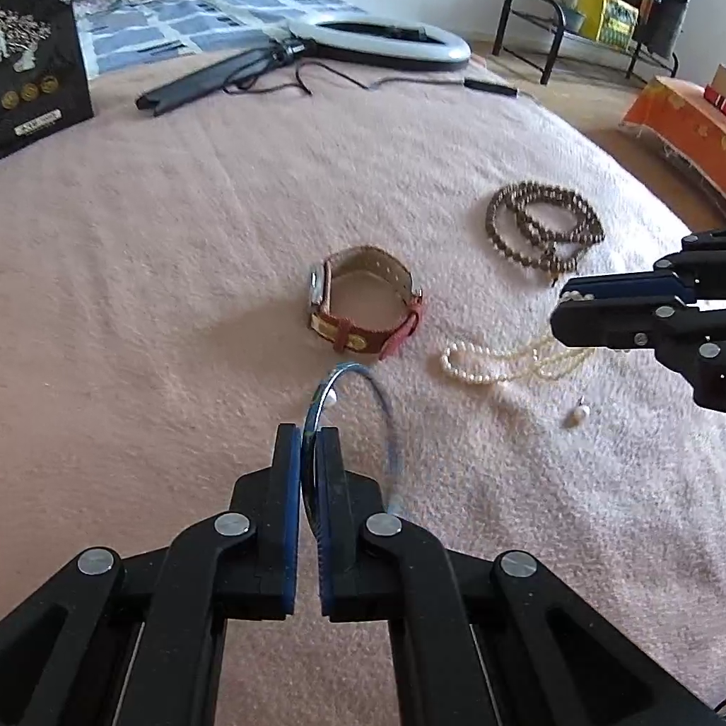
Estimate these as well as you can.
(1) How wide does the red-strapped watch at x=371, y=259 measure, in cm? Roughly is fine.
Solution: The real-world width of the red-strapped watch at x=371, y=259 is close to 5 centimetres.
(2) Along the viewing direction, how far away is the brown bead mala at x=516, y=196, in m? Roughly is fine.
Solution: The brown bead mala at x=516, y=196 has a depth from the camera of 0.29 metres.
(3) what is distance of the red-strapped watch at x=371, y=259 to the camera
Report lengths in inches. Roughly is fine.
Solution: Seen from the camera, the red-strapped watch at x=371, y=259 lies at a depth of 9 inches.
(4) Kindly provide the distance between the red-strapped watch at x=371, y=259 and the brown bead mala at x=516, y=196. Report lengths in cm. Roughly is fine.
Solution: The brown bead mala at x=516, y=196 lies at a distance from the red-strapped watch at x=371, y=259 of about 15 centimetres.
